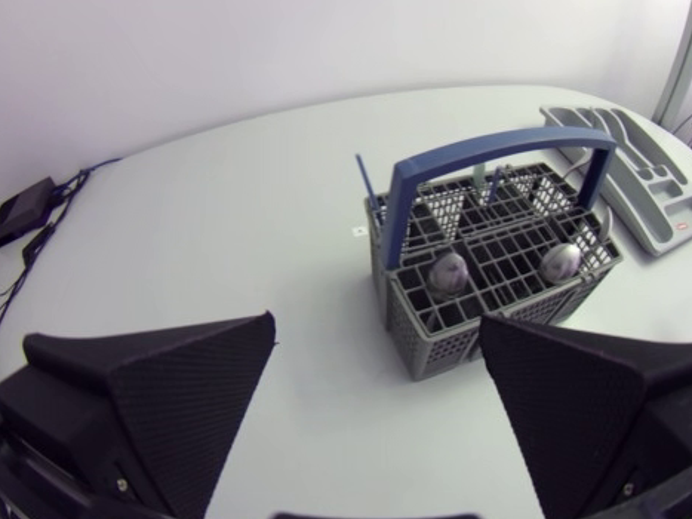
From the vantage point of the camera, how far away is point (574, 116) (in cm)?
51.3

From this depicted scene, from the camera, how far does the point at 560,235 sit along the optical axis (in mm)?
261

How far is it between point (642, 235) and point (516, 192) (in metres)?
0.279

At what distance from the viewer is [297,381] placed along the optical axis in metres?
0.327

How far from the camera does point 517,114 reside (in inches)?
23.65

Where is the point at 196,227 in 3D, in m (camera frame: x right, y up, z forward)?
(-0.227, 0.045, 0.471)

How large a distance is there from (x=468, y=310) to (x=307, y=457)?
0.204 metres

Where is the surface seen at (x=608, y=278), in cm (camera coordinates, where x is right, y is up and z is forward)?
(35.3, -3.2, 35.5)

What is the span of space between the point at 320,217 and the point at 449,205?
0.214 meters

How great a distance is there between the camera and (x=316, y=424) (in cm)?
29.9

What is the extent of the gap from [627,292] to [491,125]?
40.8 centimetres

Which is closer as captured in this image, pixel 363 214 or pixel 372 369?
pixel 372 369

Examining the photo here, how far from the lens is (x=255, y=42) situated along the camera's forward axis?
532 millimetres

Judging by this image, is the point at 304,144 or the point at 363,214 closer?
the point at 363,214

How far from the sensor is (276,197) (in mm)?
492

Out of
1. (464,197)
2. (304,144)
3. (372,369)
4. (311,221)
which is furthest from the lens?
(304,144)

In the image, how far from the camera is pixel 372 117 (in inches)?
24.05

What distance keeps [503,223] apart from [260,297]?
280 millimetres

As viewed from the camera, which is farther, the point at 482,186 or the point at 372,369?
the point at 372,369

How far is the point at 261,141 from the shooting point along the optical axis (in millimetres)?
589

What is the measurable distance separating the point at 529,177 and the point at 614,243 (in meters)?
0.115

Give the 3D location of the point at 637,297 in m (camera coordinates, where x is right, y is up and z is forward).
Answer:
(0.394, -0.061, 0.329)

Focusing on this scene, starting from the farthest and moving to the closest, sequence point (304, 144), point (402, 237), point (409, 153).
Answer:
point (304, 144) > point (409, 153) > point (402, 237)
